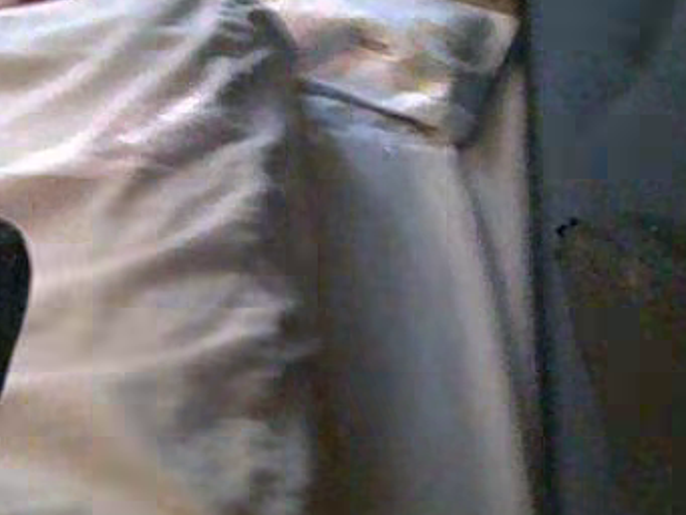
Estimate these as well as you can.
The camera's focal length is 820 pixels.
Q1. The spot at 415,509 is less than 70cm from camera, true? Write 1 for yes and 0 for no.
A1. 1

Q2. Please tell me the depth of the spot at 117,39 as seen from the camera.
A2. Depth: 45.8cm.

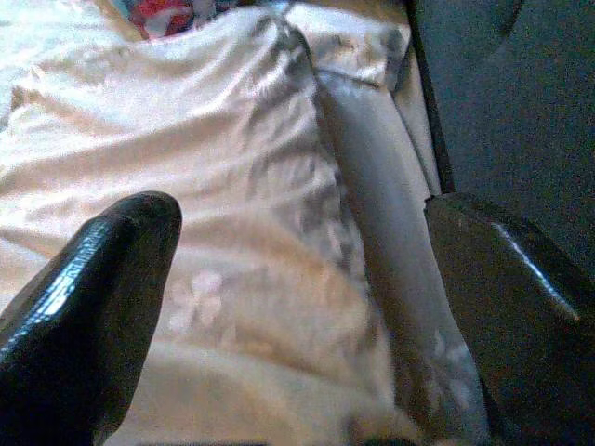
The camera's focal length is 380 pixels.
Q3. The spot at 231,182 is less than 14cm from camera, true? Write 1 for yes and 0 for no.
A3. 0

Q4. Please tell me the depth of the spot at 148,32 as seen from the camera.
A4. Depth: 60.7cm.

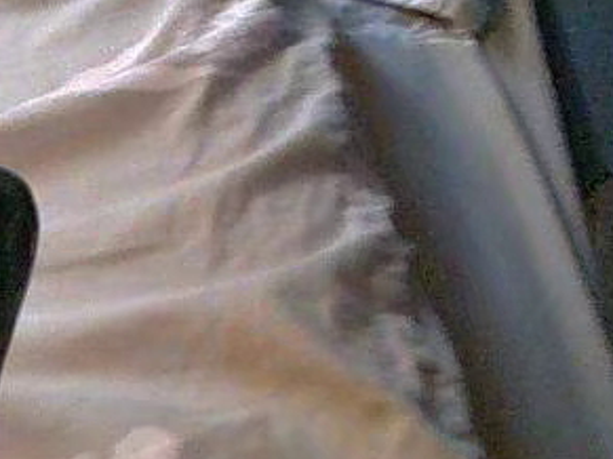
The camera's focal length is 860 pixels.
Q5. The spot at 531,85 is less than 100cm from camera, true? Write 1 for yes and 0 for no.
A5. 1

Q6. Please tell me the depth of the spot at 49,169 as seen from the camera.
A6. Depth: 35.0cm.

